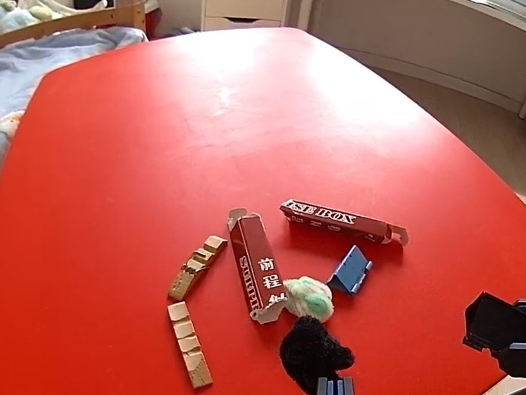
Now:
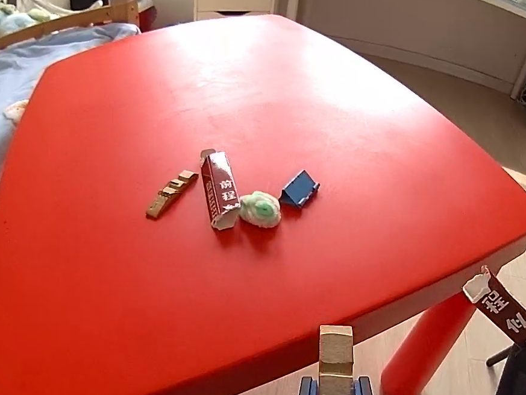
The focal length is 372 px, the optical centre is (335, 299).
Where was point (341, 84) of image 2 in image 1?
[377, 121]
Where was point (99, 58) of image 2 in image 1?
[102, 69]
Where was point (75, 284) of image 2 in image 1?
[89, 387]
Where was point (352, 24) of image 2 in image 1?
[363, 36]
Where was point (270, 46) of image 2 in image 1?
[293, 66]
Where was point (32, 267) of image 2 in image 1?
[33, 354]
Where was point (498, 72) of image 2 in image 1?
[507, 90]
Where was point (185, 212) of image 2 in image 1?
[215, 296]
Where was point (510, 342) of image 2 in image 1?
[520, 380]
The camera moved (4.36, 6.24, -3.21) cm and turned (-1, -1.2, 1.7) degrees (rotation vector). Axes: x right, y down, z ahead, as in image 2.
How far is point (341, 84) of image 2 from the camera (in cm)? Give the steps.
In image 1: (377, 121)
Lens distortion: too large to triangulate
Depth ≈ 42.9 cm
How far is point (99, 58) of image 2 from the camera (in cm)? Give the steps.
In image 1: (102, 69)
Lens distortion: too large to triangulate
Depth ≈ 45.1 cm
